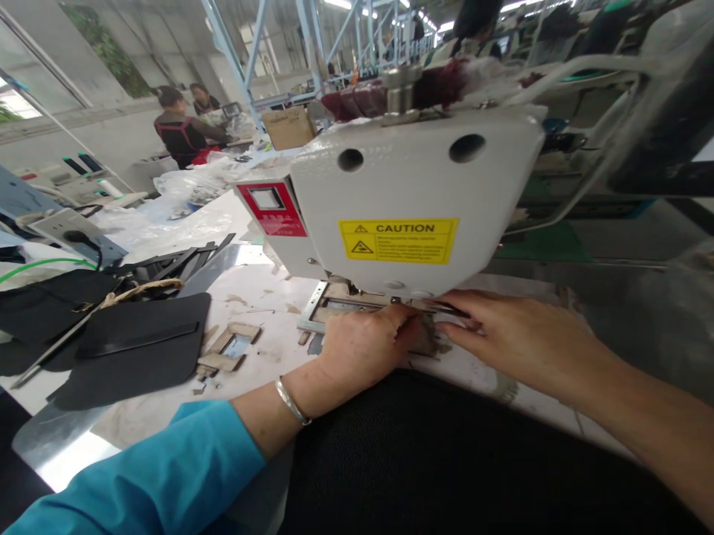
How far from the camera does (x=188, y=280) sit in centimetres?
42.0

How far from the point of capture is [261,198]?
0.143 m

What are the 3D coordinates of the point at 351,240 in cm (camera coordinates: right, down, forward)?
(-0.5, -2.3, 15.5)

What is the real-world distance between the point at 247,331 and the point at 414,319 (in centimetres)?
21.6

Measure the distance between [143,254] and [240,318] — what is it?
1.519 ft

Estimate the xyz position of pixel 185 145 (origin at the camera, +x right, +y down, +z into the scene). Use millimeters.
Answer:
(-1530, -1451, 1895)

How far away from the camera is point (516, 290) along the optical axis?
1.081 feet

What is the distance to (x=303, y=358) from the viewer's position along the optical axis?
273 millimetres

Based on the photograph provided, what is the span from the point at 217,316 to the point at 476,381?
0.336 metres

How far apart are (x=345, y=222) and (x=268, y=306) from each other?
10.22 inches

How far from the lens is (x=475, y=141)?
104mm

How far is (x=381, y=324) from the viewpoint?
0.212 meters

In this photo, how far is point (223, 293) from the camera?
14.37 inches

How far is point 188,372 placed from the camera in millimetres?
259

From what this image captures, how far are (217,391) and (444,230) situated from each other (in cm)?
31.6

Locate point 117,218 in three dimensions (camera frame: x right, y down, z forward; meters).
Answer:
(-0.957, -0.263, 0.794)

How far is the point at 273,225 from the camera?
166 millimetres

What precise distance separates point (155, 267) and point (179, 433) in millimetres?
483
